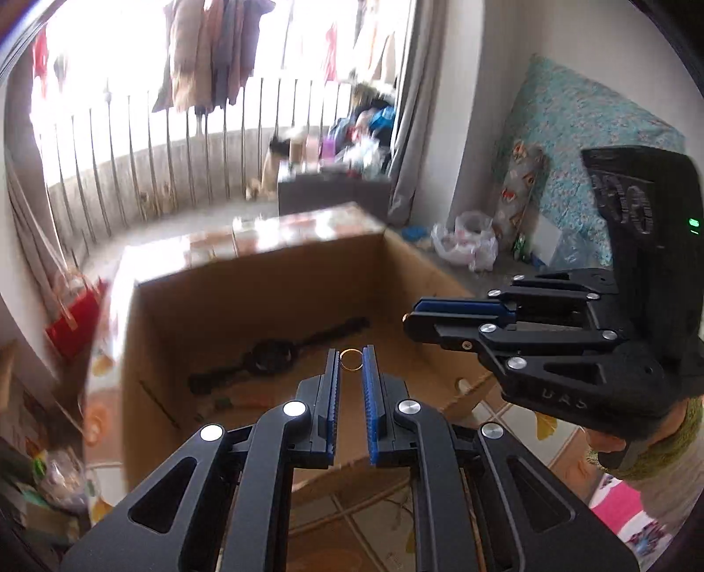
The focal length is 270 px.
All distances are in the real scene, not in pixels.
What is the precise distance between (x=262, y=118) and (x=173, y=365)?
84.56 inches

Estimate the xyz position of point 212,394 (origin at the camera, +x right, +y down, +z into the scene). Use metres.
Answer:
(-0.141, 0.108, 0.241)

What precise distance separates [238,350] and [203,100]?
4.608 ft

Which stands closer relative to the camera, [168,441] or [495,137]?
[168,441]

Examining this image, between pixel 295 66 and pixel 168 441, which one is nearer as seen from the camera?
pixel 168 441

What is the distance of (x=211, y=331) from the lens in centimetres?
28.6

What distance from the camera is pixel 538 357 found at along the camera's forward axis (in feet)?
0.27

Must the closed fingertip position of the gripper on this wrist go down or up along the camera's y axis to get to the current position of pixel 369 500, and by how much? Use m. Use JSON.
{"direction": "down", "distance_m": 0.145}

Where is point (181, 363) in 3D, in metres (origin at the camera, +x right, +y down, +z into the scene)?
(-0.194, 0.084, 0.263)

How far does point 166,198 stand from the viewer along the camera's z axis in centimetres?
162.8

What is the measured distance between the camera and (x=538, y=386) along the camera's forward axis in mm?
73

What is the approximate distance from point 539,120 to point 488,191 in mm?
672

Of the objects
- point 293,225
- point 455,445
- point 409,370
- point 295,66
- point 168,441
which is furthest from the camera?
point 295,66

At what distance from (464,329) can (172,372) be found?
294 millimetres

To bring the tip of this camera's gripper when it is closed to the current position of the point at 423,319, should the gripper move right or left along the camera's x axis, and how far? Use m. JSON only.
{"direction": "right", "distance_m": 0.038}

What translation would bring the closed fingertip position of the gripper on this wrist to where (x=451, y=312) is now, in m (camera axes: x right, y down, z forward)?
(0.054, -0.024, 0.003)

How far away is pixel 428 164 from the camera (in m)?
1.45

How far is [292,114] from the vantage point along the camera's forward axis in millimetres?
1880

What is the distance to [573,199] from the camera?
3.979 ft

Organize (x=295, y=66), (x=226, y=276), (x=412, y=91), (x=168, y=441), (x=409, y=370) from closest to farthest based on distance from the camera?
(x=168, y=441)
(x=226, y=276)
(x=409, y=370)
(x=412, y=91)
(x=295, y=66)

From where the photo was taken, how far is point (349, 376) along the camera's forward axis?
0.933ft

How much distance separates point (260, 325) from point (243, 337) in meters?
0.03

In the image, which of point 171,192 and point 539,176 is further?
point 171,192

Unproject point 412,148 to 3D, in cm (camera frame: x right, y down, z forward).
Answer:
(38.0, -83.7, 141.1)

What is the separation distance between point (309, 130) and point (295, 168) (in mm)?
1192

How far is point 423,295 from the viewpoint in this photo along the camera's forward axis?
0.29 metres

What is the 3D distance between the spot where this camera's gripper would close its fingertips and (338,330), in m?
0.21
